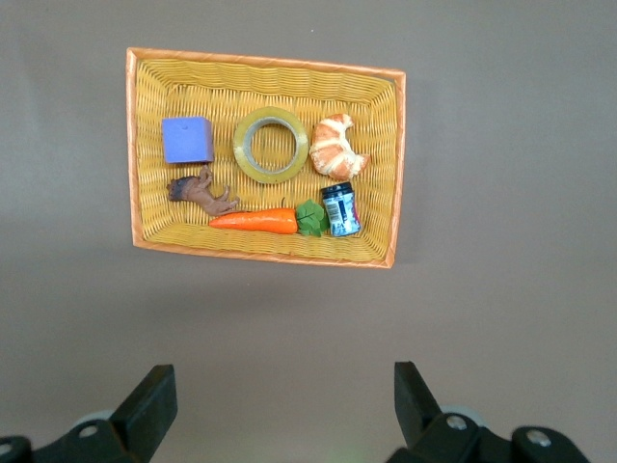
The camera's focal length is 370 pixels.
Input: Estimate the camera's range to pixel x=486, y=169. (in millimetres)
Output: Close to 609mm.
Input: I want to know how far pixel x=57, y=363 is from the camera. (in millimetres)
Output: Pixel x=57, y=363 sits about 641mm away.
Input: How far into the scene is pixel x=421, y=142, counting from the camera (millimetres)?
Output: Somewhere near 602mm.
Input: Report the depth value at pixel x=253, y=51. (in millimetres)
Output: The camera is 583mm from pixel x=253, y=51.
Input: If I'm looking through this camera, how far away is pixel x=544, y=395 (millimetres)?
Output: Around 663mm.
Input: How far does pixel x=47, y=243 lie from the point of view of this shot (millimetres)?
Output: 614mm or so.
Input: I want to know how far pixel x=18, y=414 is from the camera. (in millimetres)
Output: It's roughly 651mm from the lens.
